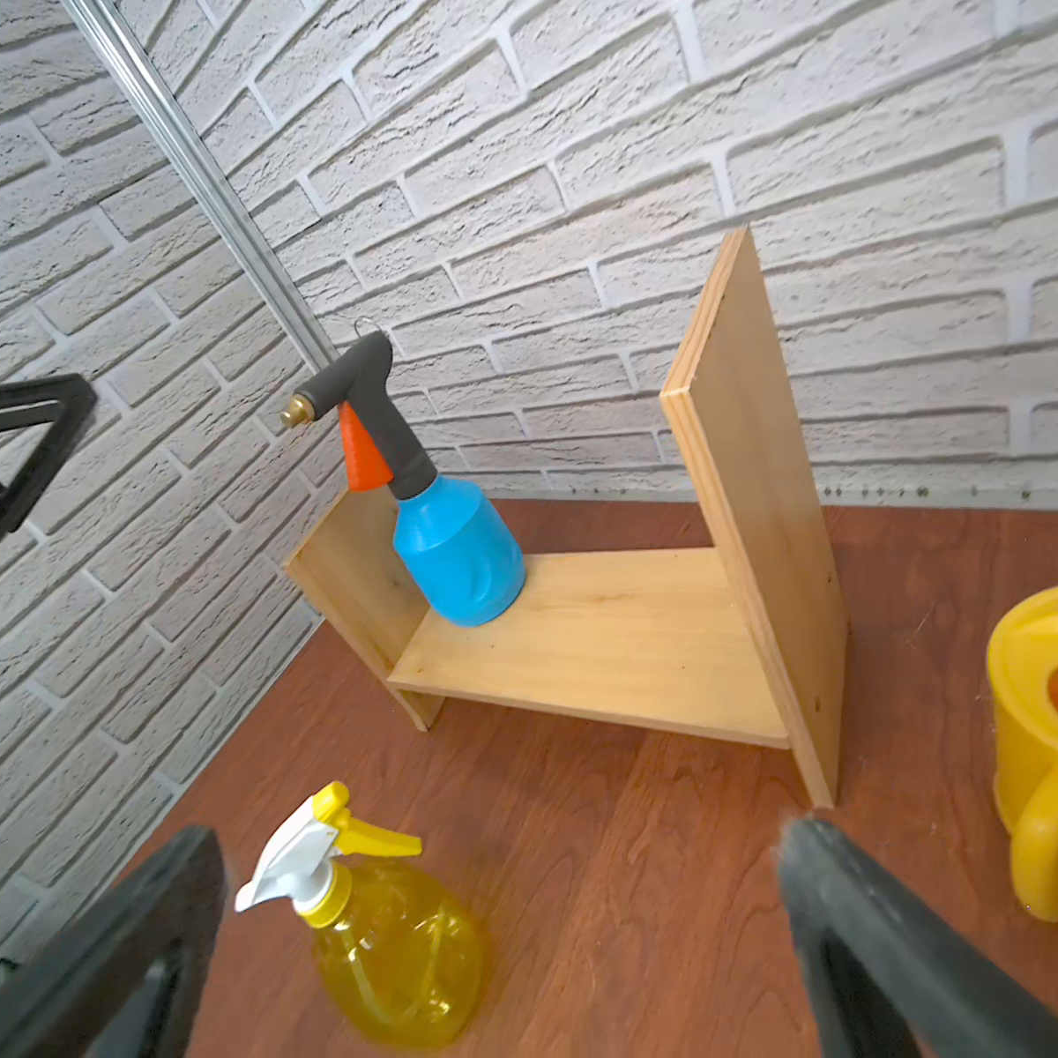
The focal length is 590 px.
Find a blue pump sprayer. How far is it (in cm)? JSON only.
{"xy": [458, 548], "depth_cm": 49.8}
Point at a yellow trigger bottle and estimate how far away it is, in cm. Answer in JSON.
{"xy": [398, 942], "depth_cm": 36.7}
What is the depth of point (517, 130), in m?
0.521
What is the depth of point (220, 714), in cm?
81.1
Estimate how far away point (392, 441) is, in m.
0.471
